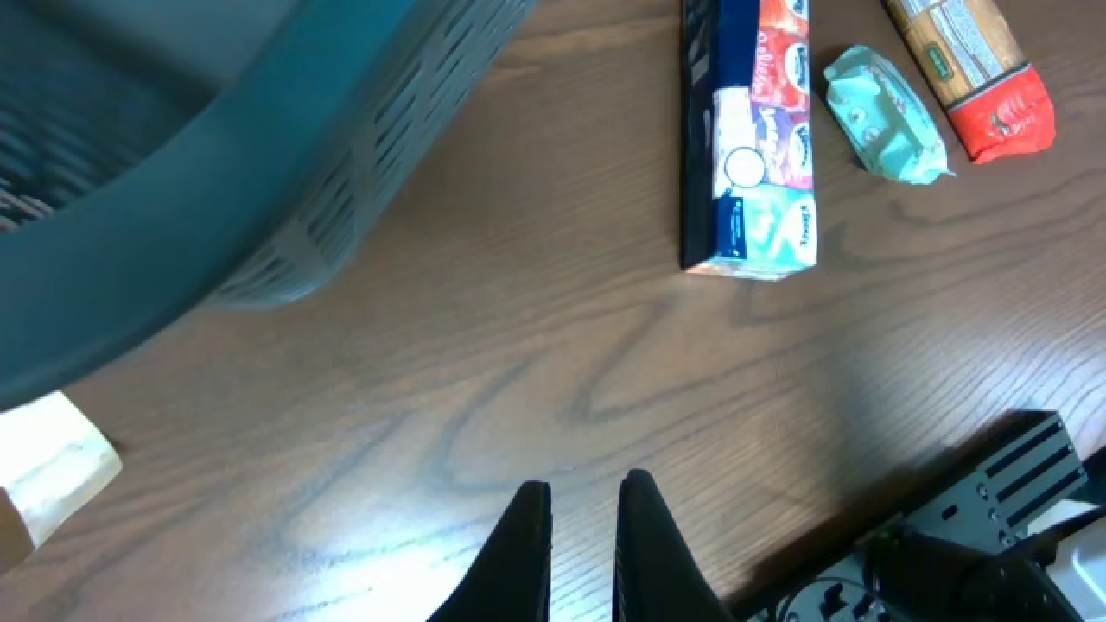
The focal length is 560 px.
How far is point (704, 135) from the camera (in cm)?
37.4
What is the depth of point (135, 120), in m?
0.294
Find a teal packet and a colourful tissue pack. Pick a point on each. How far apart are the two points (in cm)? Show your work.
Teal packet: at (882, 113), depth ≈ 41.6 cm
Colourful tissue pack: at (750, 223), depth ≈ 35.0 cm
Difference in the image plane ≈ 15.4 cm
Depth difference = 41.6 - 35.0 = 6.6 cm
Straight-line distance = sqrt(difference in the image plane^2 + depth difference^2) = sqrt(15.4^2 + 6.6^2) = 16.8 cm
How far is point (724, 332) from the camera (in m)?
0.399
